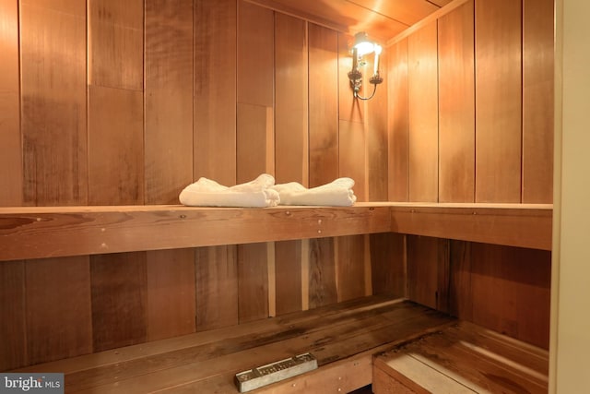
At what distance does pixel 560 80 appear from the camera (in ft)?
0.97

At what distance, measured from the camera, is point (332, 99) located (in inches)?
55.1

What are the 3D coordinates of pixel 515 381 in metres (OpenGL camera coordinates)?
(0.64, -0.53, -0.84)

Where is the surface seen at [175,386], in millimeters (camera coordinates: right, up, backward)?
(-334, -529, -816)

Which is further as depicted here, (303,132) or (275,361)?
(303,132)

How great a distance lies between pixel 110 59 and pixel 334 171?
38.2 inches

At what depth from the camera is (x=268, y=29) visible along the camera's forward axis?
124 centimetres

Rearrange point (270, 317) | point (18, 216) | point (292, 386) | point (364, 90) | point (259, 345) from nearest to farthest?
point (18, 216)
point (292, 386)
point (259, 345)
point (270, 317)
point (364, 90)

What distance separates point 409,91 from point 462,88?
27 centimetres

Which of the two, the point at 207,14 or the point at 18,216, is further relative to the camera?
the point at 207,14

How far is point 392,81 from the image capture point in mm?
1537

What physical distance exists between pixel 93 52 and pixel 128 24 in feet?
0.51

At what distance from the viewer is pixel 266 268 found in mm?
1272

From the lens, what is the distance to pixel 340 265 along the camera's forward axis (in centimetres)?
144

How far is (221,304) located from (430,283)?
0.96 m

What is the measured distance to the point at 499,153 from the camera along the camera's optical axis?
111 cm

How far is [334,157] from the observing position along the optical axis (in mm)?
1401

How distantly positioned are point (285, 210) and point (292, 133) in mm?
545

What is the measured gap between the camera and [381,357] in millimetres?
983

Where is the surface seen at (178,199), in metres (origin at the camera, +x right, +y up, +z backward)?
(-0.43, -0.01, -1.09)

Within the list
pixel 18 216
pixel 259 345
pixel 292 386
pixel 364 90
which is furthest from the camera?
pixel 364 90

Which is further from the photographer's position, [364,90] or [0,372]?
[364,90]

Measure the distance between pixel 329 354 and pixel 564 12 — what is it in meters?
1.00
